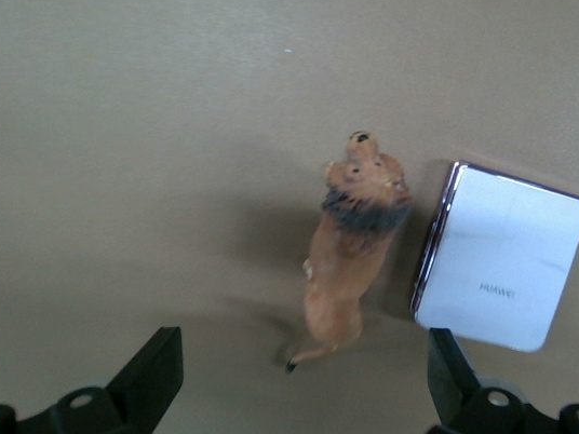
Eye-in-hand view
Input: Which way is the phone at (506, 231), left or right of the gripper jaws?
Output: Right.
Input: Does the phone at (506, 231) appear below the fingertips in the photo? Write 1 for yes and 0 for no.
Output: 0.
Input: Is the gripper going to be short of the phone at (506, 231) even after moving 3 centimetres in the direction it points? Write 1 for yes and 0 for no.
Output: 1
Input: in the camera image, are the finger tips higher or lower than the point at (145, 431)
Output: Higher.
